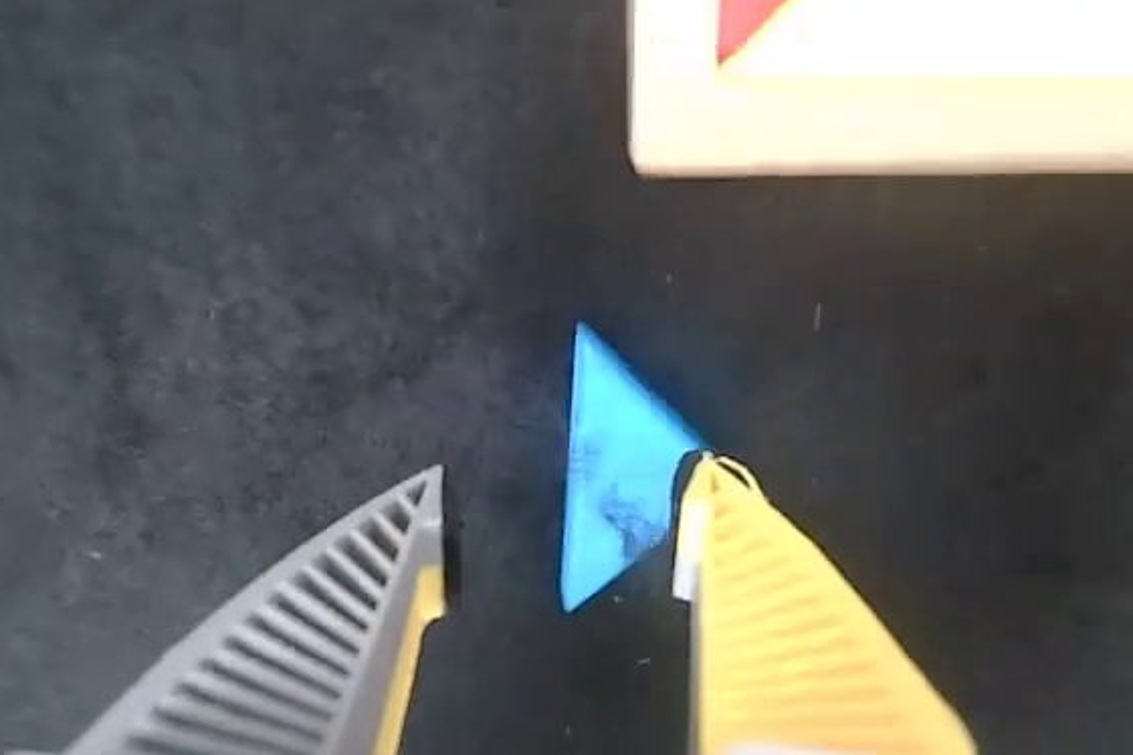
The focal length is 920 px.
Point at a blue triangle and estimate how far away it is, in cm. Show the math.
Pixel: (612, 451)
Endpoints: (566, 467), (677, 473)
Size in pixels = √((677 − 566)² + (473 − 467)²) = 111 px
Actual size ≈ 1.8 cm
Distance from the camera = focal length × actual size / size in pixels = 920 × 1.8 / 111 = 14.9 cm
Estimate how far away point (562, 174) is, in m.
0.133
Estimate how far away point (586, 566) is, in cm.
15.6
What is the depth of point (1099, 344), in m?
0.143
